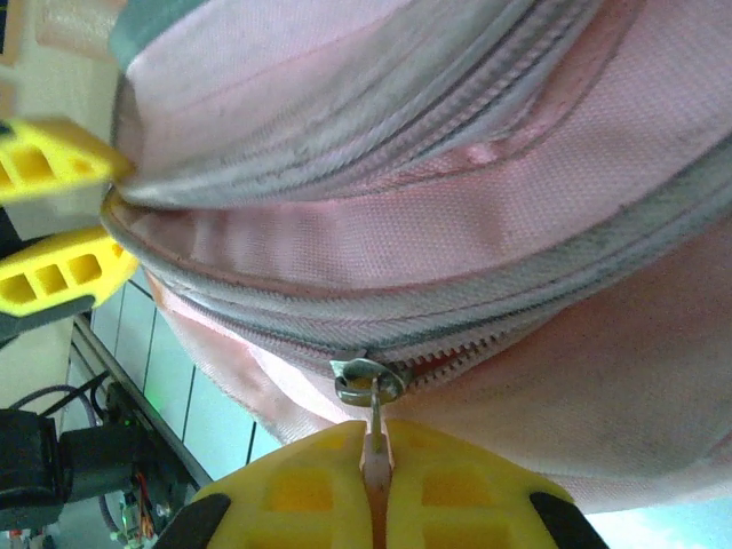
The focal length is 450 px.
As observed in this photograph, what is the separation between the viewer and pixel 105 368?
542 mm

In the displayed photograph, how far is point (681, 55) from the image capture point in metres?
0.086

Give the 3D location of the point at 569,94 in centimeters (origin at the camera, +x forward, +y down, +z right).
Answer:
(9.8, -4.0, 4.4)

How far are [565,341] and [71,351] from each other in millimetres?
741

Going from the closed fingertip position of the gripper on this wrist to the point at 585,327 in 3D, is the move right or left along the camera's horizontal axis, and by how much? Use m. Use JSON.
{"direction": "right", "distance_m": 0.048}

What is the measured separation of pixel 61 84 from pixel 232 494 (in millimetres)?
695

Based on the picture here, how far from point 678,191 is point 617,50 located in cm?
3.3

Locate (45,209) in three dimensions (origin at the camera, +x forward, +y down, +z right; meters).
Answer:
(0.602, -0.094, -0.432)

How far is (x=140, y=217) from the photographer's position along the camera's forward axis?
0.490 feet

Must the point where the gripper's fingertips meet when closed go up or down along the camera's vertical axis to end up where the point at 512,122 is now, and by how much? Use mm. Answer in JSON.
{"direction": "up", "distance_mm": 70}

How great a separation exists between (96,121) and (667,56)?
2.291 ft

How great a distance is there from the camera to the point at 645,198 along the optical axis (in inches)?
3.32

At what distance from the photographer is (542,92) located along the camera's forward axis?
0.100m

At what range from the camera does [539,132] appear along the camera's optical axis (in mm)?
100

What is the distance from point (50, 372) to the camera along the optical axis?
65.8 cm

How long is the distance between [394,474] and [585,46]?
0.094m

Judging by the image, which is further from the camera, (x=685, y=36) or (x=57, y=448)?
(x=57, y=448)

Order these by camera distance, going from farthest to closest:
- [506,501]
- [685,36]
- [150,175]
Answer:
[150,175] → [685,36] → [506,501]

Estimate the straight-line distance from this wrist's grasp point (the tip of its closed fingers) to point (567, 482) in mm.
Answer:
47

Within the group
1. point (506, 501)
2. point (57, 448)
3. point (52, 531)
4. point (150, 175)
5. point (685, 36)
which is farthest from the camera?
point (52, 531)

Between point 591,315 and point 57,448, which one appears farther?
point 57,448

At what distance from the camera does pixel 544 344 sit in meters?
0.105

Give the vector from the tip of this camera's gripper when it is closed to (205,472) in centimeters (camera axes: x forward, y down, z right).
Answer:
(26.4, 11.9, -13.0)

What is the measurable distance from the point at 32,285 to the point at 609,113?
0.194 meters

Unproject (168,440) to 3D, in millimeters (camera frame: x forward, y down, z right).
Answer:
(407, 147, -179)

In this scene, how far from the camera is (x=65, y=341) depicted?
66.3 centimetres

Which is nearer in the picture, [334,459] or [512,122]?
[334,459]
